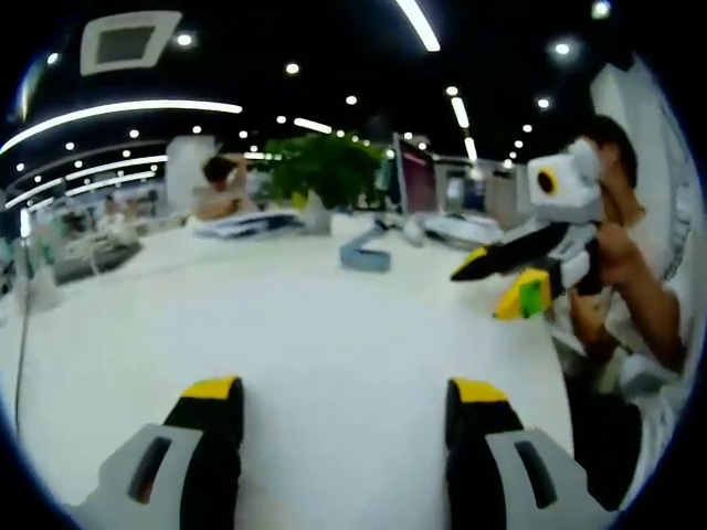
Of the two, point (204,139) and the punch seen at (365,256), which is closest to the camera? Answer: punch seen at (365,256)
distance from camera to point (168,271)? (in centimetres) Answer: 30.9
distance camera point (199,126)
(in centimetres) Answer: 386.1
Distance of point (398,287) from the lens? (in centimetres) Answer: 26.1
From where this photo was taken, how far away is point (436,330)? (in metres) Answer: 0.179
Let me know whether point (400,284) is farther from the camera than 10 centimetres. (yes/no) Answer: Yes.
